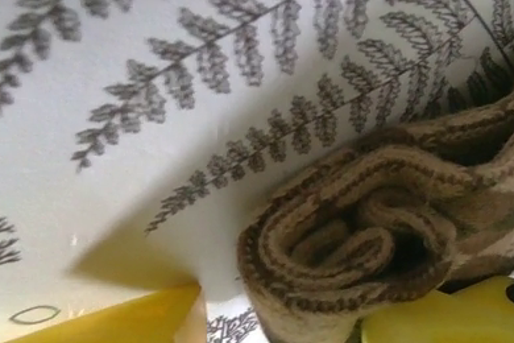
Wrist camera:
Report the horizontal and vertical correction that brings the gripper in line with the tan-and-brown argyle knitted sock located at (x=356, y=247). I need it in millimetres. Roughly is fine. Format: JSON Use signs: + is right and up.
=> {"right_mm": 10, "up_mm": 20}
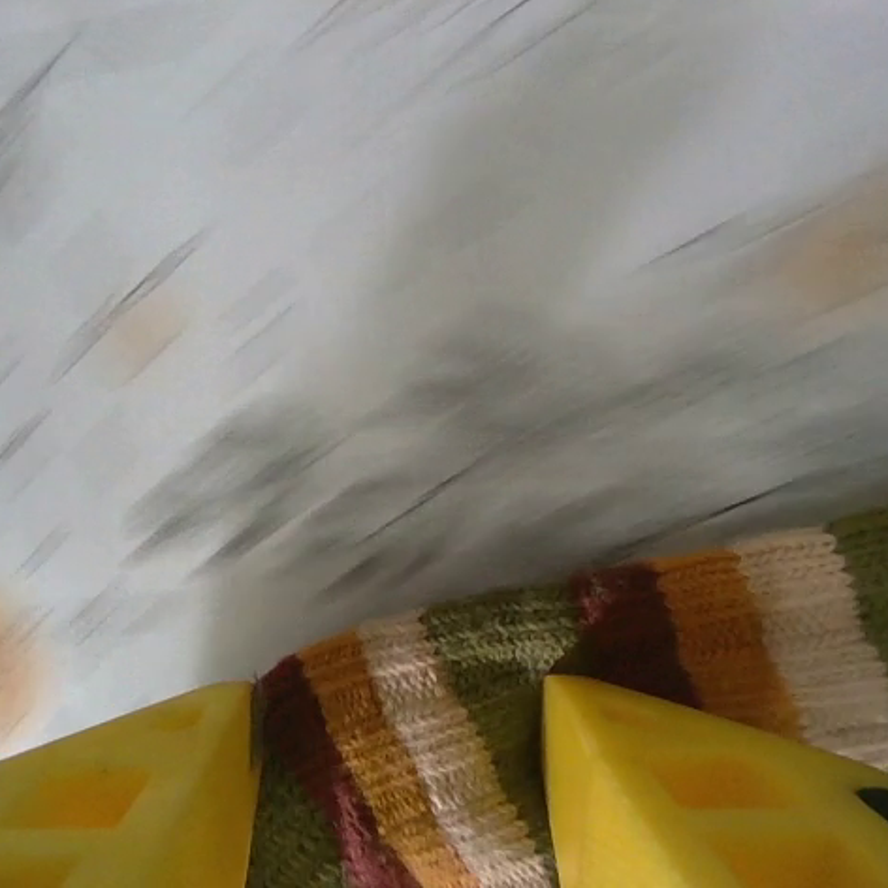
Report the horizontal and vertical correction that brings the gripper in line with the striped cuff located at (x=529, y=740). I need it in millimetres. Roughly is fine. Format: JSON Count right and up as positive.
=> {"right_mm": 16, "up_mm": -1}
